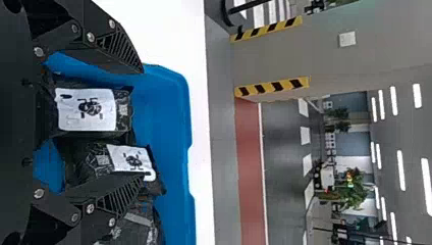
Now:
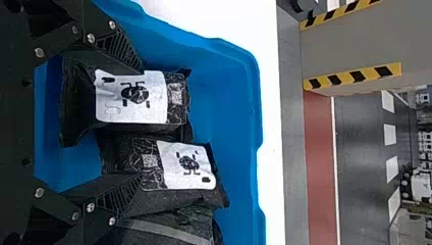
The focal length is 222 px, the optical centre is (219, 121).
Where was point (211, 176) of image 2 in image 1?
[151, 170]
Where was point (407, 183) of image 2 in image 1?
[318, 175]
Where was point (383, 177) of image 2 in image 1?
[300, 171]
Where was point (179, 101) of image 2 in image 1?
[125, 112]
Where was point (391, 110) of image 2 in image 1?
[306, 115]
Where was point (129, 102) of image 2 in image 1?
[86, 114]
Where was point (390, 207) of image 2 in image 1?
[306, 197]
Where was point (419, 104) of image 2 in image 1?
[325, 110]
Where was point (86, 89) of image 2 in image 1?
[48, 104]
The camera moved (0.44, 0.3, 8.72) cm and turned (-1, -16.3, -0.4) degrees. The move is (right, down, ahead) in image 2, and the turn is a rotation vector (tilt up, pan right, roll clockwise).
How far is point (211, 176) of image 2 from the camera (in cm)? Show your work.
Match in image 1: (151, 170)
Lens distortion: small
Without the rotation = (151, 170) rotated by (1, 16.3, 0.4) degrees = (216, 164)
Disparity in y = 164 − 176 = -12 px
Pixels from centre = 164 − 121 = 43 px
Depth = (focal length × move down − pixels from centre × move ahead) ÷ disparity = (222 × 0.3 − 43 × 8.72) ÷ (-12) = (66.6 − 374.96) ÷ (-12) = -308.36 ÷ (-12) = 25.7 cm
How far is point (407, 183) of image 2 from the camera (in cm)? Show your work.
Match in image 1: (318, 175)
Lens distortion: small
Without the rotation = (318, 175) rotated by (1, 16.3, 0.4) degrees = (406, 182)
Disparity in x = 406 − 407 = -1 px, too small to triangulate
Estimated depth ≈ 696.7 cm
